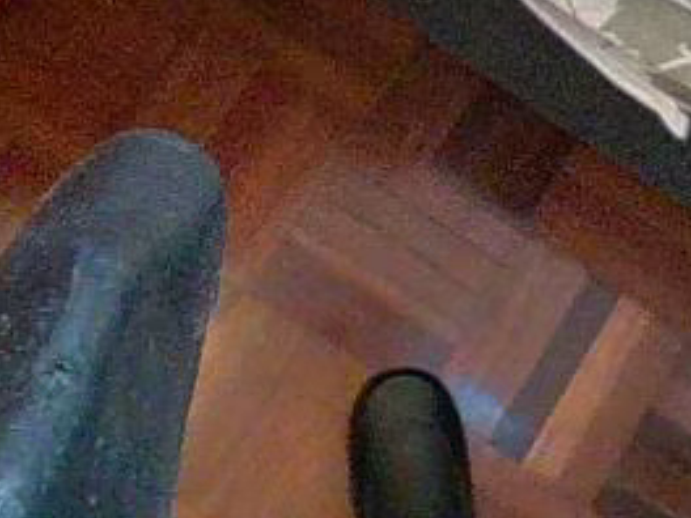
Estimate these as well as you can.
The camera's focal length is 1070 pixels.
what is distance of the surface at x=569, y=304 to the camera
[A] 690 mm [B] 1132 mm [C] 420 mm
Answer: A
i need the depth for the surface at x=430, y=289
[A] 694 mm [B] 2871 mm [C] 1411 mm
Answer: A
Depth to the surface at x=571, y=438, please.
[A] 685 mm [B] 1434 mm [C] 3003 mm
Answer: A
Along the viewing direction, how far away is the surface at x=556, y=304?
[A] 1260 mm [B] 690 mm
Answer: B
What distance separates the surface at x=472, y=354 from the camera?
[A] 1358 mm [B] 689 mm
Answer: B
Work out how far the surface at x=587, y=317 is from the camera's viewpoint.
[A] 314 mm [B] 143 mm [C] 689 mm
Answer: C
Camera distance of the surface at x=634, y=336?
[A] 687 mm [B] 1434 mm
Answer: A
